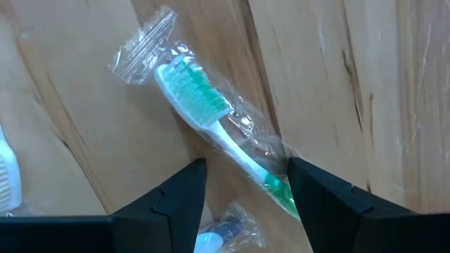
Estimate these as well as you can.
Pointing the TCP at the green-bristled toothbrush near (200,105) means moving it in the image up.
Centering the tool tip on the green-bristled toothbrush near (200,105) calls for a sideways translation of 0.02 m to the left.
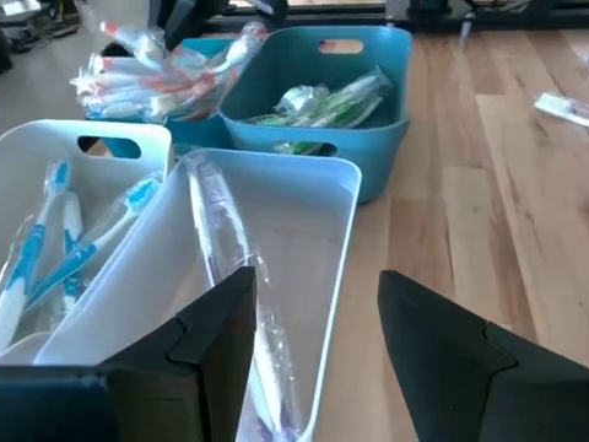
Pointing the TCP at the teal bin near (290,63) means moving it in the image up.
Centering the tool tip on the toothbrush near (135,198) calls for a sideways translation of 0.11 m to the left.
